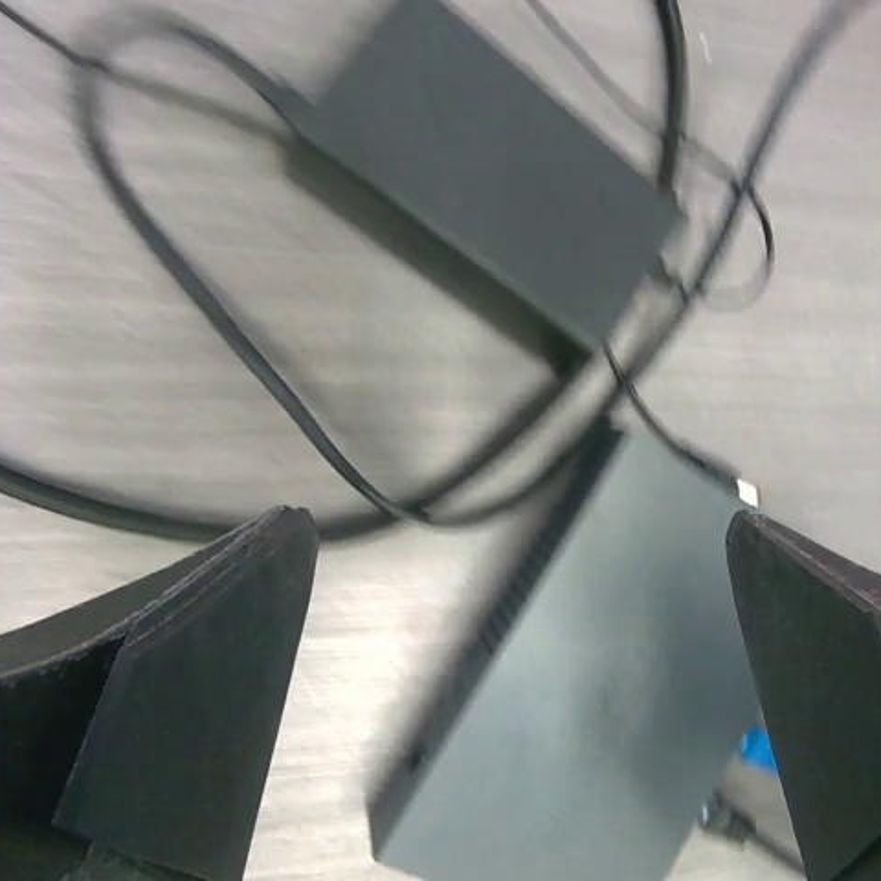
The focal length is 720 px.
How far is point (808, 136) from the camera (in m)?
0.27
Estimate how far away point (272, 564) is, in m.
0.12
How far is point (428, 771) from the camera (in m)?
0.22
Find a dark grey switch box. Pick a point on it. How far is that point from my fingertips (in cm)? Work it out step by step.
Where the fingertips would meet: at (521, 532), depth ≈ 14.9 cm
Dark grey switch box: at (428, 114), depth ≈ 19.0 cm
Ahead = object depth − fingertip depth = 19.0 − 14.9 = 4.1 cm
Right of the fingertips ≈ -2.6 cm
Down from the fingertips ≈ -10.6 cm
Total distance = √(ahead² + right² + down²) = √(4.1² + (-2.6)² + (-10.6)²) = 11.7 cm
